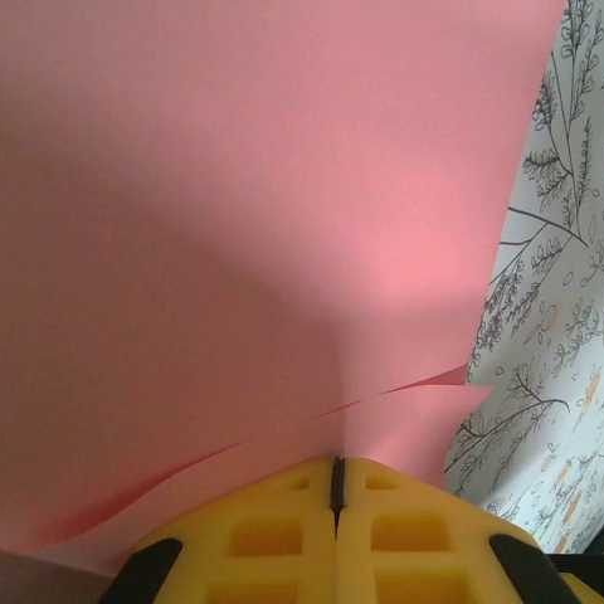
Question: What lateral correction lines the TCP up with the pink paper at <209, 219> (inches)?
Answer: Left by 0.6 inches

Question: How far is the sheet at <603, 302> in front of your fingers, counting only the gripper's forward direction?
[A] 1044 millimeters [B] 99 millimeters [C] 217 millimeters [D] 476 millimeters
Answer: B

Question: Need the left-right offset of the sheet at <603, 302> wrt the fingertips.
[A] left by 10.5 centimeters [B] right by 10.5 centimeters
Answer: B

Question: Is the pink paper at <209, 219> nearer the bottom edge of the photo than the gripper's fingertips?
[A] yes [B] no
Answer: B

